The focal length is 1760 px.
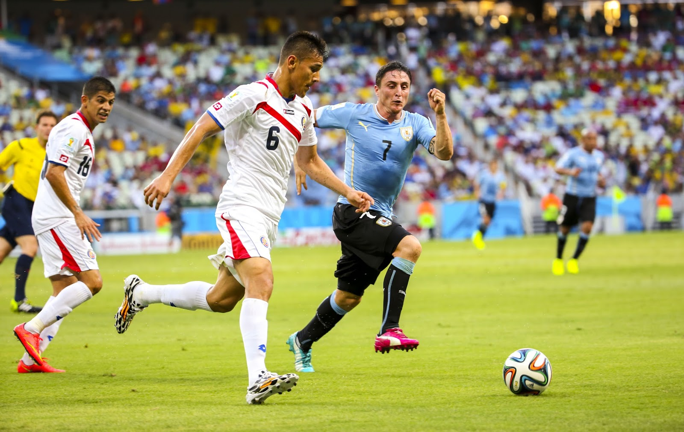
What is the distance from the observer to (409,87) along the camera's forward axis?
51.2 ft

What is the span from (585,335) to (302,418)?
8641 millimetres

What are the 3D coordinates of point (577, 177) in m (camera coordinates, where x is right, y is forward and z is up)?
(4.67, 34.87, 0.76)

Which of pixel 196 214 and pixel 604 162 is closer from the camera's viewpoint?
pixel 196 214

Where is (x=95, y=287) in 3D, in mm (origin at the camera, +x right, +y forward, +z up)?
(-2190, 15578, -637)

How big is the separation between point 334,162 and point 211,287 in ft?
178

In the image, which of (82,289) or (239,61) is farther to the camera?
(239,61)

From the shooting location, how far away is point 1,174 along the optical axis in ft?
173

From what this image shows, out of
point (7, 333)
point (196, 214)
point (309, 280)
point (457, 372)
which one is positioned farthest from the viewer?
point (196, 214)

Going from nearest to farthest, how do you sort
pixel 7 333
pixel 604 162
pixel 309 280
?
pixel 7 333 < pixel 309 280 < pixel 604 162

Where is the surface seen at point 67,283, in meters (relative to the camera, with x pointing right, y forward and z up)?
(-2.52, 16.12, -0.62)

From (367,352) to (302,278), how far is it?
1803 cm

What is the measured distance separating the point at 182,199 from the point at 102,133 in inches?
316

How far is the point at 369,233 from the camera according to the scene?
14.7m

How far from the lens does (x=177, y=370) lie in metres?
14.9

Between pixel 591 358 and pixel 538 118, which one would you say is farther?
pixel 538 118

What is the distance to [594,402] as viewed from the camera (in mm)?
11375

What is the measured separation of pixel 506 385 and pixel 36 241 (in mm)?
14960

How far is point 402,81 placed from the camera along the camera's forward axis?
15375 mm

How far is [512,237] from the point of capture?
6303cm

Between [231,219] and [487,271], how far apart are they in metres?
24.9

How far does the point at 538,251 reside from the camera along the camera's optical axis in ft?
154

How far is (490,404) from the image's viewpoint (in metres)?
11.5
